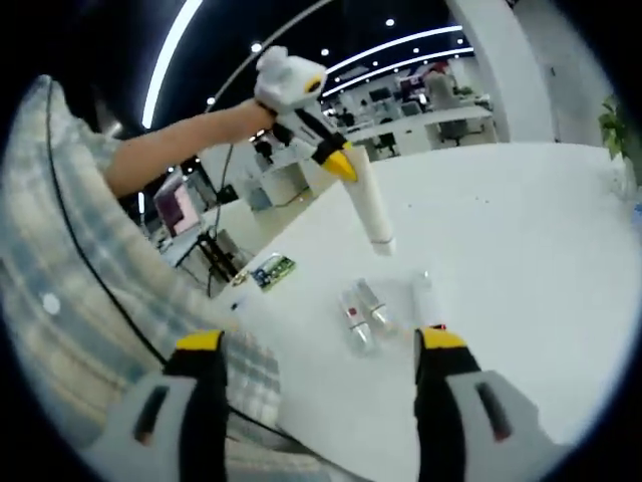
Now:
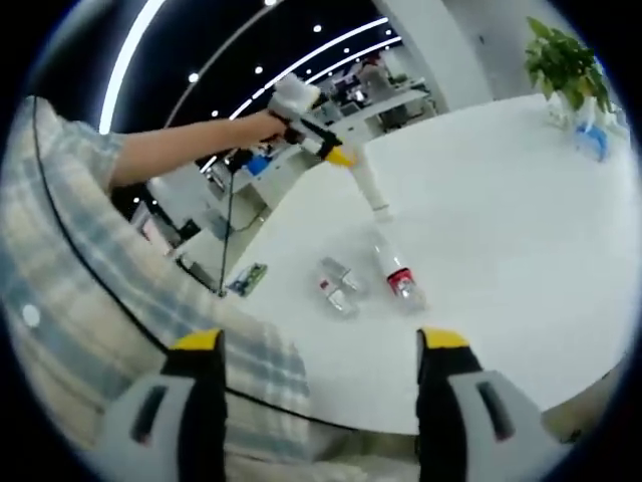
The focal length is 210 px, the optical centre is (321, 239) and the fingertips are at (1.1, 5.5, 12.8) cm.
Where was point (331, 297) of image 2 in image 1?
[357, 329]
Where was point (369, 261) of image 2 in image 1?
[404, 298]
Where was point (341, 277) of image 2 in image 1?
[372, 309]
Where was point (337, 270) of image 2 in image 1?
[369, 300]
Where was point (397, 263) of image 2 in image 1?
[436, 317]
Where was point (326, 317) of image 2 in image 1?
[345, 347]
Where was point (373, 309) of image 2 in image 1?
[395, 352]
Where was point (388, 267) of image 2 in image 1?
[425, 318]
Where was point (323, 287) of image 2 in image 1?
[351, 314]
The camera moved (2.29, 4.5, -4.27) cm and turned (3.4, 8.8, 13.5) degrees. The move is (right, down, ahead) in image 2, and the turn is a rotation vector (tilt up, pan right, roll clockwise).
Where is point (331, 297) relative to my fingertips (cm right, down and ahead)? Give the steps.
Same point in image 1: (357, 329)
Lens distortion: too large to triangulate
Depth ≈ 32.2 cm
Right of the camera ≈ 1.6 cm
Down from the camera ≈ 9.2 cm
From the fingertips = (right, down, depth) − fingertips = (1.6, 9.2, 32.2) − (1.1, 5.5, 12.8) = (0.5, 3.7, 19.4) cm
Would closing now pinch that exact spot? no
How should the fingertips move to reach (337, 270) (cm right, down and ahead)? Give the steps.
Same point in image 1: (369, 300)
Lens distortion: small
With the camera's turn undone = (369, 300) rotated by (-3.4, -8.8, -13.5) degrees = (351, 303)
Parallax in y = 303 − 270 = 33 px
Pixels from centre = 303 − 239 = 64 px
Depth = (focal length × move down − pixels from centre × move ahead) / parallax = (210 × 4.5 − 64 × (-4.27)) / 33 = (945 − (-273.28)) / 33 = 1218.28 / 33 = 36.9 cm
Right of the camera = (x − centre x) × depth / focal length = (337 − 321) × 36.9 / 210 = 2.8 cm
Down from the camera = (y − centre y) × depth / focal length = (270 − 239) × 36.9 / 210 = 5.4 cm
From the fingertips = (right, down, depth) − fingertips = (2.8, 5.4, 36.9) − (1.1, 5.5, 12.8) = (1.7, -0.1, 24.1) cm
Would closing now pinch that exact spot? no
